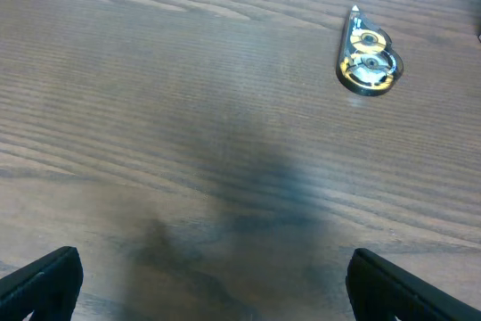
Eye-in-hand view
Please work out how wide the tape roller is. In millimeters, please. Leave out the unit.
58

